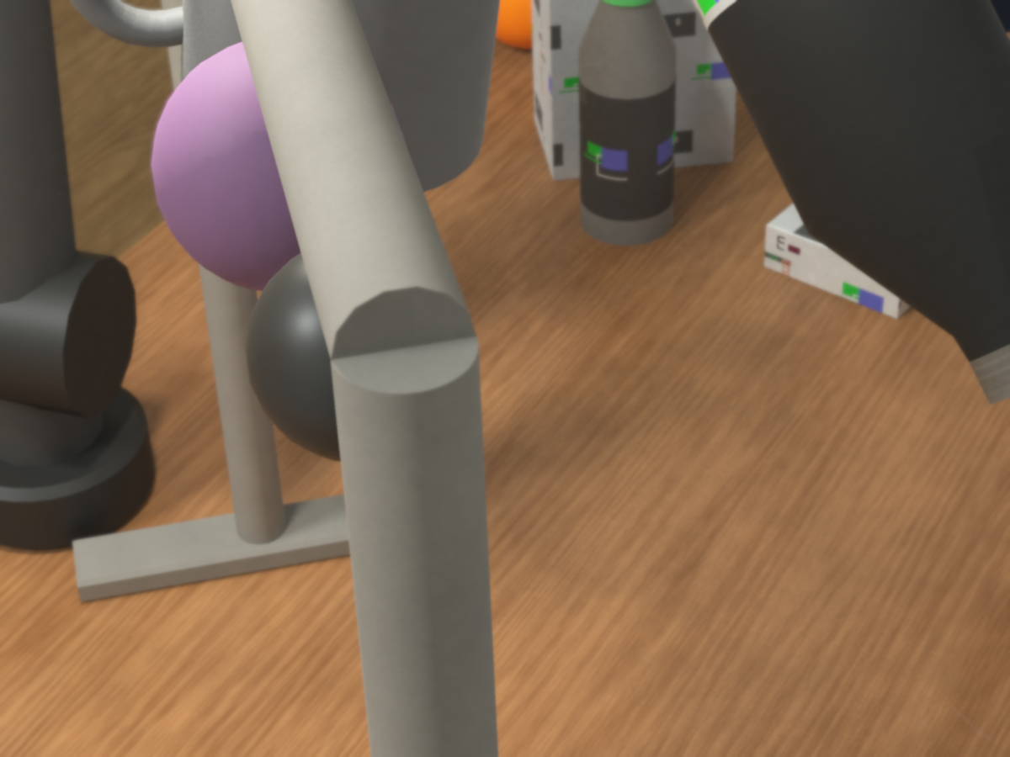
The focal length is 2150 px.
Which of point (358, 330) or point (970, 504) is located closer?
point (358, 330)

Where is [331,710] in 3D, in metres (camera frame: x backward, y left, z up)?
(-0.854, 0.069, -0.132)

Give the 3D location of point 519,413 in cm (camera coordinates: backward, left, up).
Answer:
(-100.1, -0.7, -1.6)

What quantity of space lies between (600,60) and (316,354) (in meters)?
0.710

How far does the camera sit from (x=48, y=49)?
84.4 centimetres

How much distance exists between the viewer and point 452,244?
3.656ft

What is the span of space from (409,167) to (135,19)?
0.264m

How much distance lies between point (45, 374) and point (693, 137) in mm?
421

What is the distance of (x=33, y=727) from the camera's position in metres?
0.852

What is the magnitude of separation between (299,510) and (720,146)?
357 millimetres

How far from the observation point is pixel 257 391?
0.372 meters

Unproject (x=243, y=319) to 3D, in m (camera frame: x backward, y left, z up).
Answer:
(-0.846, 0.103, 0.023)

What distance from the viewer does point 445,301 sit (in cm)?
30.1

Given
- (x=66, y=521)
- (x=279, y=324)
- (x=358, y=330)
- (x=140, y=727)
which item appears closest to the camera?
(x=358, y=330)

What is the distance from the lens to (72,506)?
92.1 centimetres

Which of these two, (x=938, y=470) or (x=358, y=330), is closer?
(x=358, y=330)

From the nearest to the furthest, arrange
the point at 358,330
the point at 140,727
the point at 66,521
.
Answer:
the point at 358,330, the point at 140,727, the point at 66,521

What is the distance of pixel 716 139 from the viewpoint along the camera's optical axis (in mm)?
1158

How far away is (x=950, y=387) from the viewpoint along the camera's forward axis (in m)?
1.006

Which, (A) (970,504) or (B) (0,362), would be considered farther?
(A) (970,504)

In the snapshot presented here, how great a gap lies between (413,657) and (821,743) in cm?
53.3

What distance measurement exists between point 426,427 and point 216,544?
0.631 metres

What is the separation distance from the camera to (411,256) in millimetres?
304
